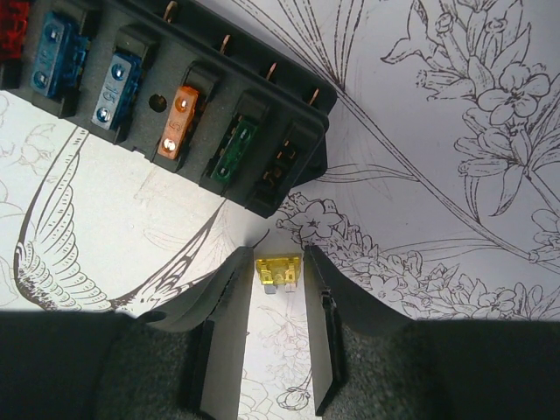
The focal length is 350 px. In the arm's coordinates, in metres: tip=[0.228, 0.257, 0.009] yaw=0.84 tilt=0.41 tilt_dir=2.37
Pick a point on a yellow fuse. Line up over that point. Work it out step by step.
Yellow fuse: at (278, 272)
Going straight down, the gripper lands at: (269, 250)
Gap right in the picture: about 0.004 m
Gap up in the picture: about -0.009 m
Picture right, in the arm's axes = (cos(yaw), sin(yaw)) = (cos(0.84), sin(0.84)) = (0.667, 0.745)
Picture up, in the arm's axes = (-sin(yaw), cos(yaw)) = (-0.745, 0.667)
Move = gap right * picture right + gap up * picture up = 0.004 * (0.667, 0.745) + (-0.009) * (-0.745, 0.667) = (0.009, -0.003) m
Goal = tip + move = (0.228, 0.257) + (0.009, -0.003) = (0.237, 0.254) m
Length of the move = sqrt(0.009^2 + (-0.003)^2) = 0.009 m
Already lined up (within 0.02 m)? 0.009 < 0.02, so yes
